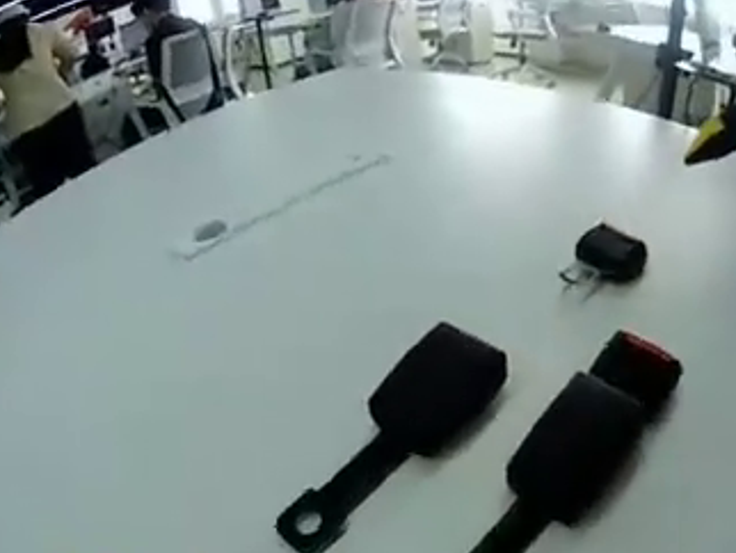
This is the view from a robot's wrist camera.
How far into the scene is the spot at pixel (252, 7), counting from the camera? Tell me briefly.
Close to 128.5 inches.
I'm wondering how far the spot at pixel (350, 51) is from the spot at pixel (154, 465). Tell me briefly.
122.5 inches
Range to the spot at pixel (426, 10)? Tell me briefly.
156.1 inches.
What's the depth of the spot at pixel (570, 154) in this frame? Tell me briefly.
Roughly 22.0 inches from the viewpoint.
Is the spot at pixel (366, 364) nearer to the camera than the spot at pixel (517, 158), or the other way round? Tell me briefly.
The spot at pixel (366, 364).
